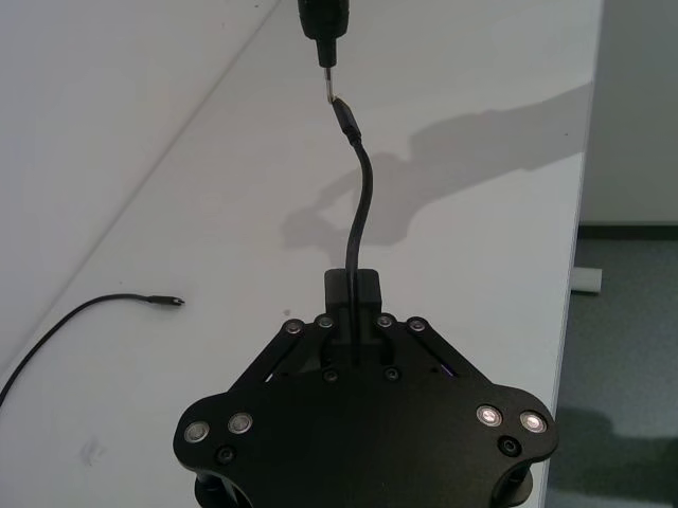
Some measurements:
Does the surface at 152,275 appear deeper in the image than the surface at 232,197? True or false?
False.

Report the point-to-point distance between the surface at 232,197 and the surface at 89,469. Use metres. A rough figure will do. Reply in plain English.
The distance from the surface at 232,197 to the surface at 89,469 is 0.27 m.

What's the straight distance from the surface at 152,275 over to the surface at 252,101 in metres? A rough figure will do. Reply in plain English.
The real-world distance between the surface at 152,275 and the surface at 252,101 is approximately 0.35 m.

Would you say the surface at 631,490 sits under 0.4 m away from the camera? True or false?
False.

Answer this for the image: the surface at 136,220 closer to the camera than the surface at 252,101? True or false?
True.

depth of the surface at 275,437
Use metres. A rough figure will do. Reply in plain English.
From the lens, the surface at 275,437 is about 0.10 m away.

